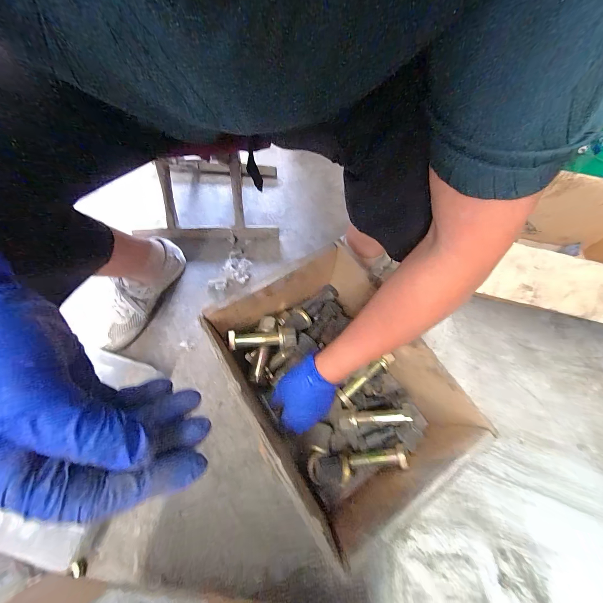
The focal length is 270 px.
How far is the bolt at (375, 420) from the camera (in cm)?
45.8
